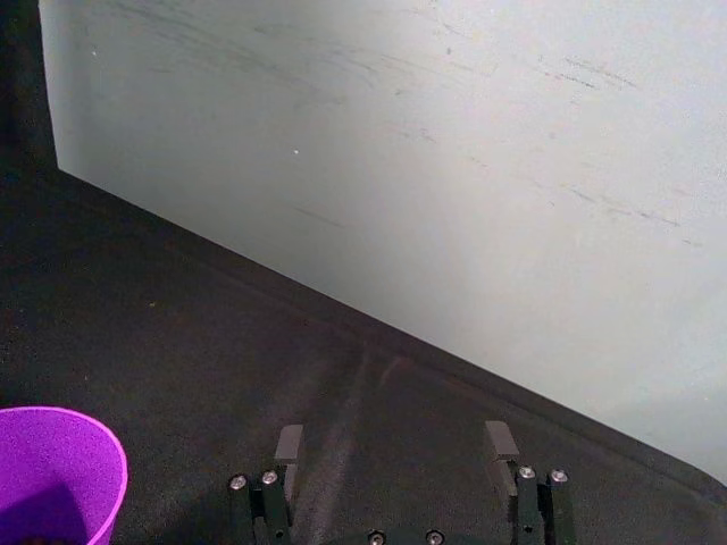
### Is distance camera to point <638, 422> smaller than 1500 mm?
Yes

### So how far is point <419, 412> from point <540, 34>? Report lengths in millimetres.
Best guess: 486 mm.

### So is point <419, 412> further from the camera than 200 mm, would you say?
Yes

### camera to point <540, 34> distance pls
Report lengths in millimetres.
That's 547 mm.

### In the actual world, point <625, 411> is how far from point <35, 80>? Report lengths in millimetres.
It's about 1057 mm.

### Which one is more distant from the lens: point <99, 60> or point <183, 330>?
Point <99, 60>, it's more distant.

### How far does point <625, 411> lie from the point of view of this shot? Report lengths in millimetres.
I'd estimate 690 mm.

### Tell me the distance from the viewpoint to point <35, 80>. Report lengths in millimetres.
About 694 mm from the camera.

